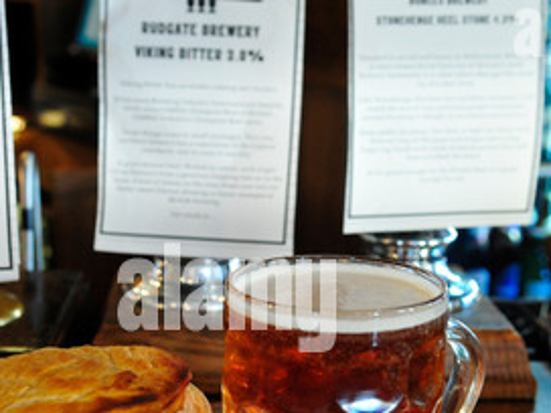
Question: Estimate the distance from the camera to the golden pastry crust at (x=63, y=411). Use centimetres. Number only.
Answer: 57.8

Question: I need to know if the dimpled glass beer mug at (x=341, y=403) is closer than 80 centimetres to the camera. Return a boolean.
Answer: True

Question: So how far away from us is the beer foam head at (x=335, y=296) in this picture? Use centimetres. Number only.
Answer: 61.6

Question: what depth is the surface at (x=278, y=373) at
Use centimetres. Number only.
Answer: 57.6

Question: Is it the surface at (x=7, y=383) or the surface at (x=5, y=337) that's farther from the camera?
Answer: surface at (x=5, y=337)

